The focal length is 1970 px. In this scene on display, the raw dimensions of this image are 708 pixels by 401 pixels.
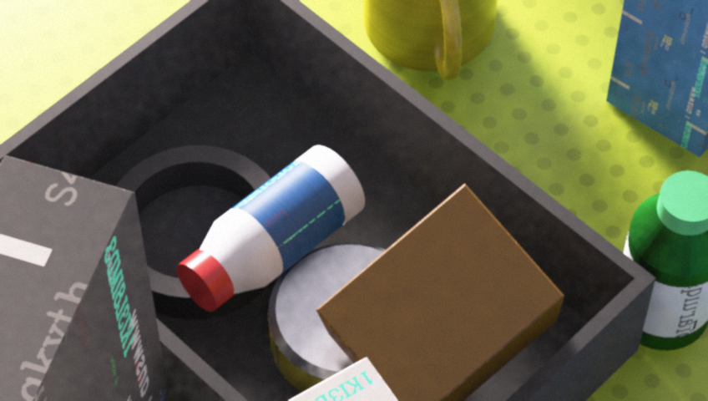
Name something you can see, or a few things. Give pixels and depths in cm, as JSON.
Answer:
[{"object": "box", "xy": [443, 304], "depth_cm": 92.6}]

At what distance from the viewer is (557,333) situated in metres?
1.06

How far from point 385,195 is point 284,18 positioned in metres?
0.11

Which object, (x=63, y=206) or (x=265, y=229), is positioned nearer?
(x=63, y=206)

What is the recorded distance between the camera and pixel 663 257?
3.256 feet

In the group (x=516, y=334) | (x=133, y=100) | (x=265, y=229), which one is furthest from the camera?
(x=133, y=100)

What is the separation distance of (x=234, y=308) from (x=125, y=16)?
0.717 ft

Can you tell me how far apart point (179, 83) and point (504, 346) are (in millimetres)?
299

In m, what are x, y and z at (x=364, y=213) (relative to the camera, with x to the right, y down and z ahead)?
(0.006, 0.007, 1.104)

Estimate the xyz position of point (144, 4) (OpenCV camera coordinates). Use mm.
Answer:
(-127, -118, 1189)

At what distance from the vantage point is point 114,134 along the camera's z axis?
43.66 inches

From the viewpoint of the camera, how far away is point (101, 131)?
1.10 metres

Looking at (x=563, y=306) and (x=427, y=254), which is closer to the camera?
(x=427, y=254)

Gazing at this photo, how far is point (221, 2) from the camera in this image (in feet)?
3.63

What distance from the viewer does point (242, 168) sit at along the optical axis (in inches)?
42.97

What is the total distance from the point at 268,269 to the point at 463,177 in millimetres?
123

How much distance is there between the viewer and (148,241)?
3.588 ft

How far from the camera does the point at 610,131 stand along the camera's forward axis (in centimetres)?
113.8
